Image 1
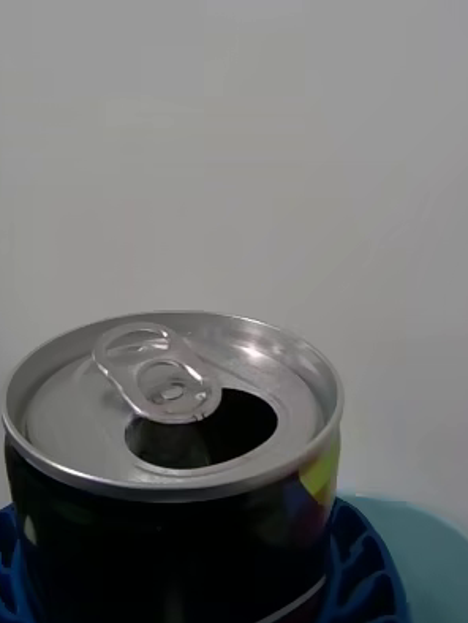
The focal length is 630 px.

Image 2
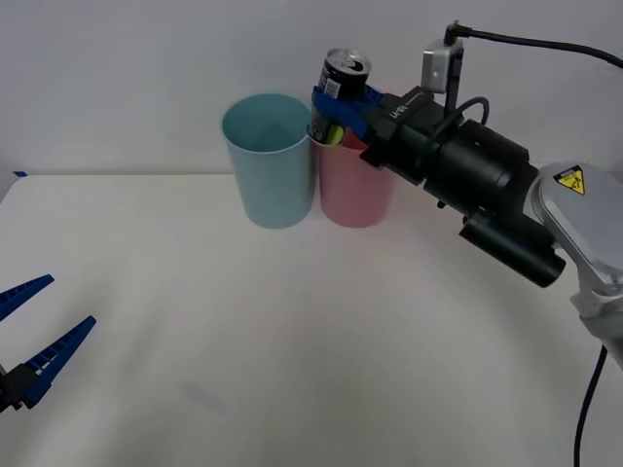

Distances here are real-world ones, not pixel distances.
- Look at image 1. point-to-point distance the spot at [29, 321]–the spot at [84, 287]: 8.0 in.
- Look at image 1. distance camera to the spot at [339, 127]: 14.1 in.
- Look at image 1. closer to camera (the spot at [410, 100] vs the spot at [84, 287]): The spot at [410, 100].
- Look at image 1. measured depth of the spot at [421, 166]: 12.9 in.
